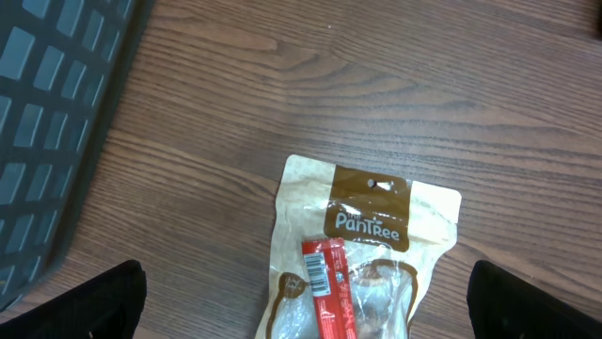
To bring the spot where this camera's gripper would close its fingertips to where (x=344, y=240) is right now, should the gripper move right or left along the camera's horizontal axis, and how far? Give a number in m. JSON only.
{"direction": "right", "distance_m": 0.035}

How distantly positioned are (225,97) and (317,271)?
17.1cm

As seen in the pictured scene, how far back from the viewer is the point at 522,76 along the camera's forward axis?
0.275 m

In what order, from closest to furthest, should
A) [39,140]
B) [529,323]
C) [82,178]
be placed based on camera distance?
1. [529,323]
2. [39,140]
3. [82,178]

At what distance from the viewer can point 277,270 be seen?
0.261 m

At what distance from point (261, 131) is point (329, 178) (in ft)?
0.243

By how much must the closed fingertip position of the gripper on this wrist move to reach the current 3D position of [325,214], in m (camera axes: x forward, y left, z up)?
(0.157, -0.021, -0.002)

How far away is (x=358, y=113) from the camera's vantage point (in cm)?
27.6

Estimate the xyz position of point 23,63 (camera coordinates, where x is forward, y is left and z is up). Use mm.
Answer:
(163, 150, 58)

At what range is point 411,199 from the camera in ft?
0.871

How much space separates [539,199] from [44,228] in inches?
16.05

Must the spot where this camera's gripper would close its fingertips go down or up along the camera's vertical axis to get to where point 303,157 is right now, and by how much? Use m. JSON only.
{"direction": "up", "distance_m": 0.045}

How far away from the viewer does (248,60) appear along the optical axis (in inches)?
10.96

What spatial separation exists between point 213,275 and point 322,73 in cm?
20.6

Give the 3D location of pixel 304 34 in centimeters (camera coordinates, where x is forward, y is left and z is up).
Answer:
(27.9, -0.2, 12.4)

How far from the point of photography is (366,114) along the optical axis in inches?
10.85

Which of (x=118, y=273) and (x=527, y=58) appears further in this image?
(x=527, y=58)

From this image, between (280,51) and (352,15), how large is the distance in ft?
0.241

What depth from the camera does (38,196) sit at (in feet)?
0.675

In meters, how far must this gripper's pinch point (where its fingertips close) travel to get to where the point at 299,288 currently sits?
0.169

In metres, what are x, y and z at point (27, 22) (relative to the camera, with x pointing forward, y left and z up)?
(0.157, 0.142, 0.077)

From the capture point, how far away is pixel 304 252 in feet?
0.799

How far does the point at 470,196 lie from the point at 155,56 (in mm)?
314

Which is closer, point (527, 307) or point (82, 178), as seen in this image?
point (527, 307)

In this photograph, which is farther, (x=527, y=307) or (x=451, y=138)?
(x=451, y=138)

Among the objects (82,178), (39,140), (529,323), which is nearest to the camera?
(529,323)

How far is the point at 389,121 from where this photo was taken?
275mm
